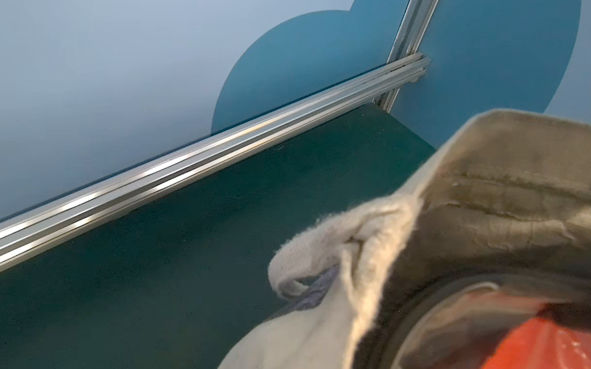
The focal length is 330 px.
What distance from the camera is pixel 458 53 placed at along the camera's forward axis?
1.986ft

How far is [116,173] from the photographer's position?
1.298ft

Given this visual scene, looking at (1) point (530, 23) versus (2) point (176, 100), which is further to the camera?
(1) point (530, 23)

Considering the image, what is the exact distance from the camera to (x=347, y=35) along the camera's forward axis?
529mm

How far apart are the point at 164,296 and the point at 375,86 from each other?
0.47 meters

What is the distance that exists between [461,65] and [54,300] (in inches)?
27.11

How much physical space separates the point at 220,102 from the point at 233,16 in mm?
100

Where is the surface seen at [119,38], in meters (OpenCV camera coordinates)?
(-0.171, -0.130, 0.316)

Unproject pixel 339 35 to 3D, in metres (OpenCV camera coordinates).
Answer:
(0.064, -0.208, 0.519)

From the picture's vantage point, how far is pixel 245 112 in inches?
18.95

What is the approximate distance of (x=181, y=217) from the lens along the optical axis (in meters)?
0.42

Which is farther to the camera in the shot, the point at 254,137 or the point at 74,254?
the point at 254,137

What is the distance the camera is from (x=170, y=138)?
42.2 centimetres

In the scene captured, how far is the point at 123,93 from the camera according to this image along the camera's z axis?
34.9 centimetres

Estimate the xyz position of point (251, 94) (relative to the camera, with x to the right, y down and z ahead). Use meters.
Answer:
(-0.064, -0.116, 0.470)

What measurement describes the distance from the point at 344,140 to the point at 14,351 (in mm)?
518

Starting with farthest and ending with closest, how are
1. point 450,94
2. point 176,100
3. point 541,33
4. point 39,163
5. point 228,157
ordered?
point 450,94, point 541,33, point 228,157, point 176,100, point 39,163

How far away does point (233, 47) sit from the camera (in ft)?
1.34

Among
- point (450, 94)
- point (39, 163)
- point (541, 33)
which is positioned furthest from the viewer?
point (450, 94)

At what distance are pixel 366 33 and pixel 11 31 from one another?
46.9 centimetres

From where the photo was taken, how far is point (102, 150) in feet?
1.21

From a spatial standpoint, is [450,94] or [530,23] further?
[450,94]

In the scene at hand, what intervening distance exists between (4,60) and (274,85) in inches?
12.22
